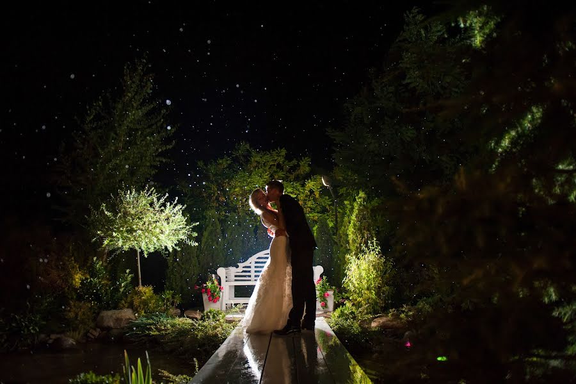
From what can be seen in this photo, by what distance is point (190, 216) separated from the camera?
42.4ft

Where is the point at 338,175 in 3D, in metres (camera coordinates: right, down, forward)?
(1.42, -0.45, 13.16)

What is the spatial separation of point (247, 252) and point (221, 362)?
8.29 meters

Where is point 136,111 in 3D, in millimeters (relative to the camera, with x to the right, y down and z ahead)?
(-3720, -1958, 11422)

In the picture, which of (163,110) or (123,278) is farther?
(163,110)

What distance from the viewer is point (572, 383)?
4.34 feet

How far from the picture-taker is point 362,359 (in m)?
6.62

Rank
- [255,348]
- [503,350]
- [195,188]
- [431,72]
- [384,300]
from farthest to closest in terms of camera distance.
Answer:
[195,188] → [384,300] → [255,348] → [431,72] → [503,350]

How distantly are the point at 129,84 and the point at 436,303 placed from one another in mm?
8606

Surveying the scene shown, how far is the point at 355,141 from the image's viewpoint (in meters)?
11.8

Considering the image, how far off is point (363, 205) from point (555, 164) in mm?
8269

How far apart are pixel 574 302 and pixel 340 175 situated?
1143 centimetres

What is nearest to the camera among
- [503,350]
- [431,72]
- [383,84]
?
[503,350]

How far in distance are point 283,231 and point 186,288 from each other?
20.2 feet

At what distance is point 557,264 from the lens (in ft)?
4.44

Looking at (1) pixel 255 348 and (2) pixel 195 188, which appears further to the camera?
(2) pixel 195 188

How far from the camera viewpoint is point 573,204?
1477mm

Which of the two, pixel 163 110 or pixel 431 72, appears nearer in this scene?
pixel 431 72

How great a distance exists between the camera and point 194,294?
11.4 meters

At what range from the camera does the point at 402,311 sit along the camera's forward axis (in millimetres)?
8484

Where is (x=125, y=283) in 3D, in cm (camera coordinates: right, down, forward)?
(-342, 191, 981)

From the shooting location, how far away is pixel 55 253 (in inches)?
373

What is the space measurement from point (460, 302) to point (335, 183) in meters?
11.0
